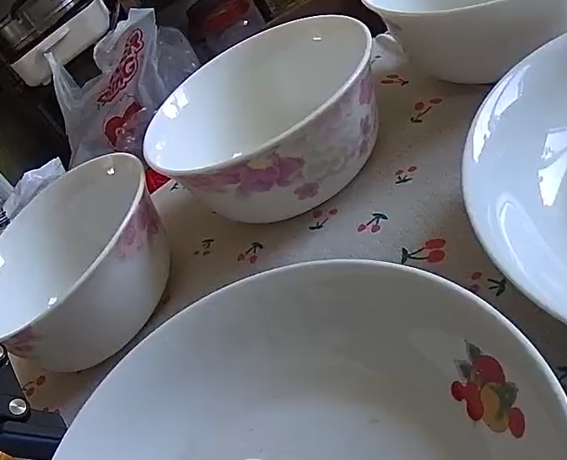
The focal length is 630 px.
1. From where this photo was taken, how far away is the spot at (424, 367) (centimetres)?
about 16.0 centimetres
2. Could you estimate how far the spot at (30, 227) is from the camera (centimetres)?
about 31.9 centimetres
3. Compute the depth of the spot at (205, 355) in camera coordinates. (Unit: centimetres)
about 19.3 centimetres
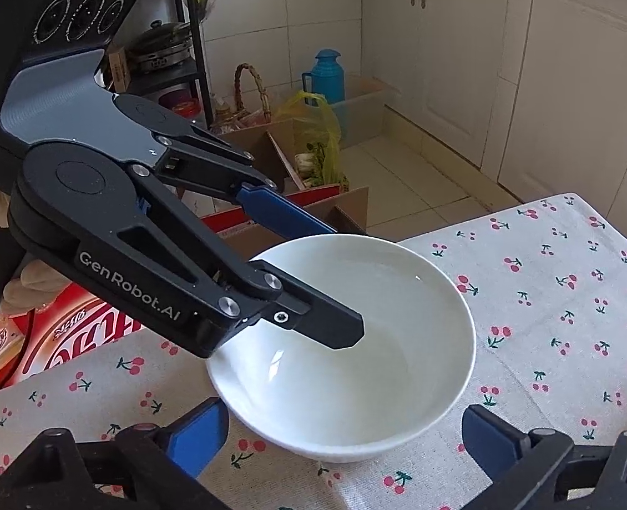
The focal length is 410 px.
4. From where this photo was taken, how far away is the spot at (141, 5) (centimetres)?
about 119.4 centimetres
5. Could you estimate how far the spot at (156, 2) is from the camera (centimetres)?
about 121.0 centimetres
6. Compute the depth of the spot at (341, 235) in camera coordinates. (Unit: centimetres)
about 20.4 centimetres
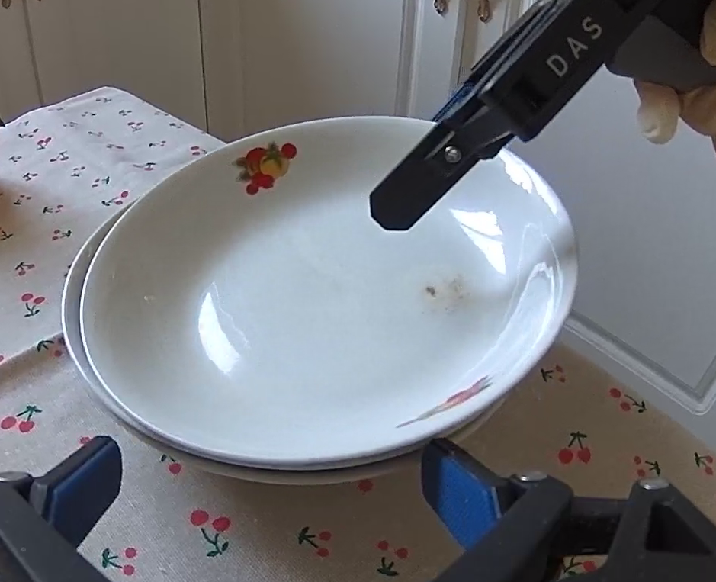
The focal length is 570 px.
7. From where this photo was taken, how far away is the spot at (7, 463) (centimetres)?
about 17.6 centimetres
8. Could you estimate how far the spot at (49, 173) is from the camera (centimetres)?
about 34.6 centimetres
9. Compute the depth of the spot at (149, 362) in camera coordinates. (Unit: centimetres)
about 17.0 centimetres
